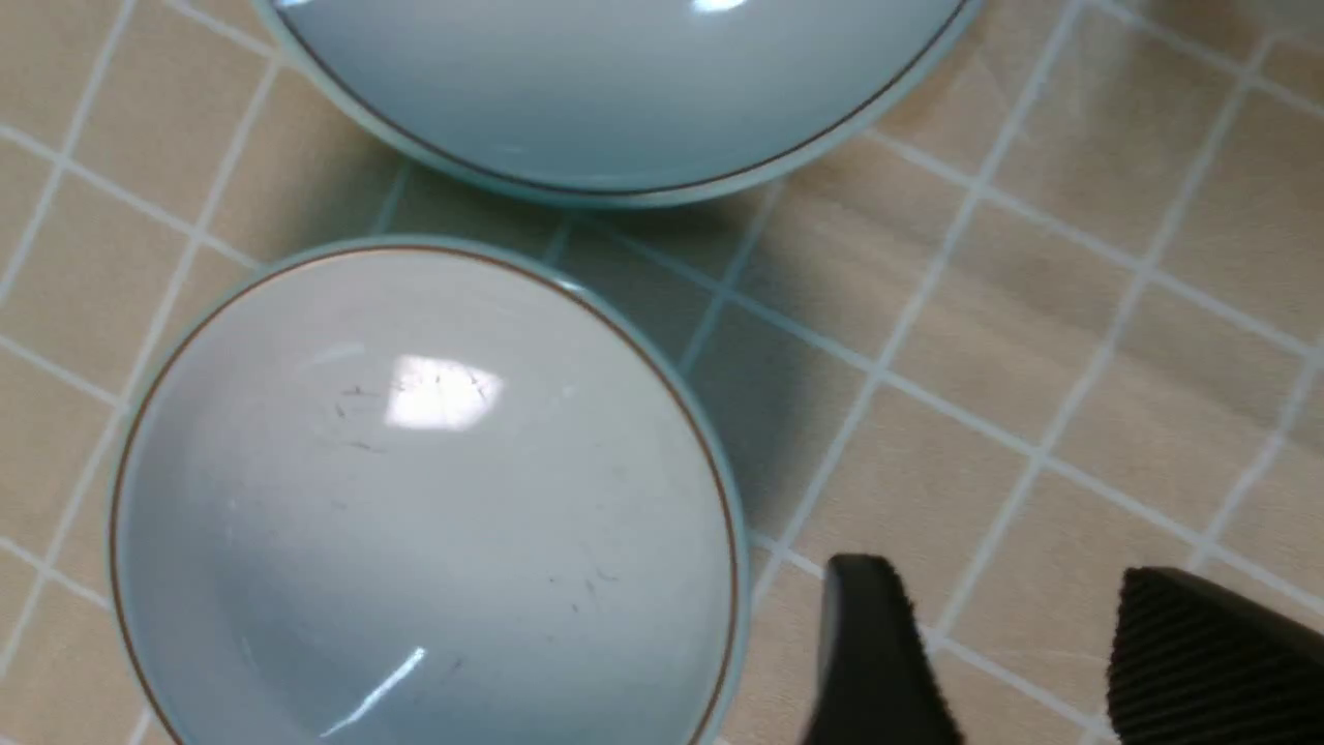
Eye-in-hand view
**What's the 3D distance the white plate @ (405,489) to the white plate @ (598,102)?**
My estimate is 99 millimetres.

